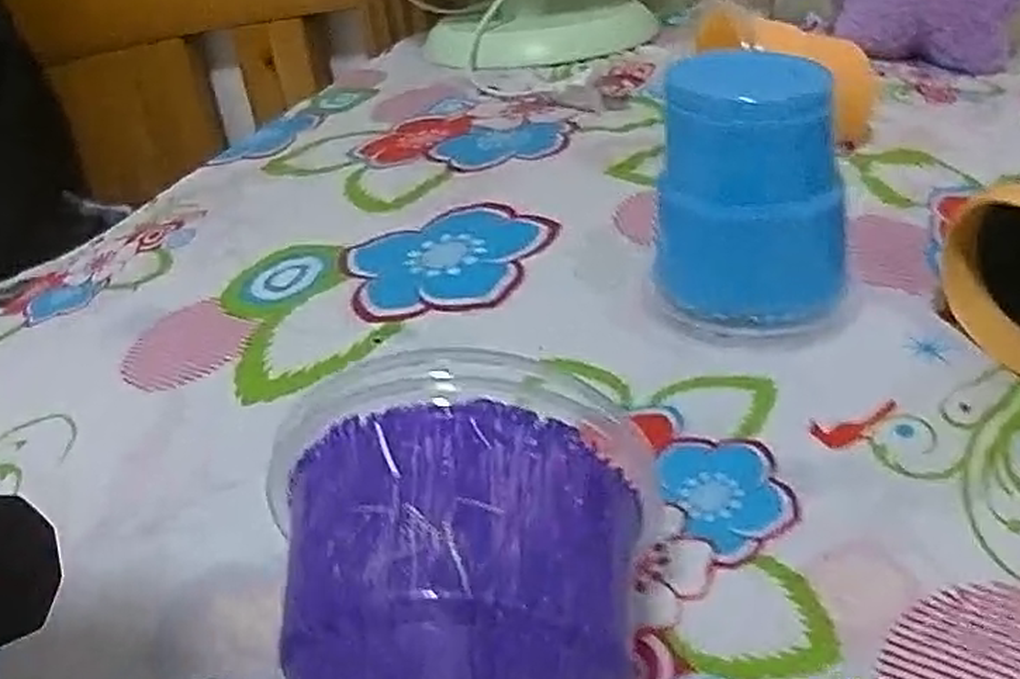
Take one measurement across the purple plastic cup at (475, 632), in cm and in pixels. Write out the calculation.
Real size: about 5.9 cm
Endpoints: (280, 632), (635, 632)
Size in pixels = 635 - 280 = 355 px
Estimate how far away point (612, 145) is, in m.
0.404
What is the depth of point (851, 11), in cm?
48.8
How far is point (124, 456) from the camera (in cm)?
26.4
